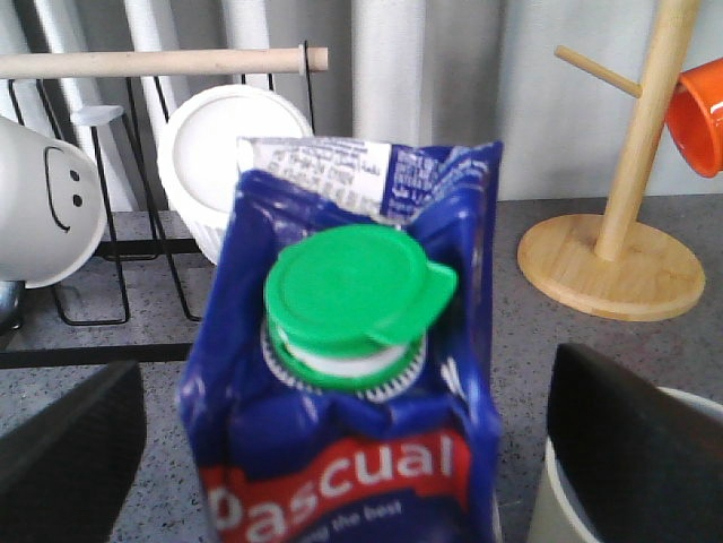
How far into the scene is the milk @ (339,453), counting from the camera? (in mm) A rough figure will do.
83 millimetres.
Find the distance between the point at (571,96) and the camera. (in mm) A rough figure will do.
The point at (571,96) sits about 479 millimetres away.
ok so the point at (16,273) and the point at (567,161), which one is further away from the camera in this shot
The point at (567,161) is further.
I'd like the distance from the camera to the point at (172,137). (in mm) A rough figure will do.
That's 254 millimetres.
The point at (454,58): more than 1000 millimetres from the lens or not? Yes or no?
no
